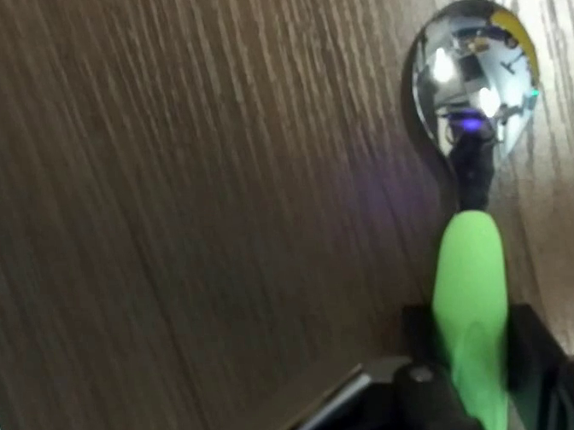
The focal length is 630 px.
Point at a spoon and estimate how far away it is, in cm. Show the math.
Pixel: (476, 66)
Edge pixels: (414, 104), (534, 104)
Size in pixels = 534 - 414 = 120 px
Actual size ≈ 3.0 cm
Depth = focal length × actual size / size in pixels = 630 × 3.0 / 120 = 15.8 cm
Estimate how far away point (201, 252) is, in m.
0.17
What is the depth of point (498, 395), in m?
0.12
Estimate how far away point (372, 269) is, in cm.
17.2
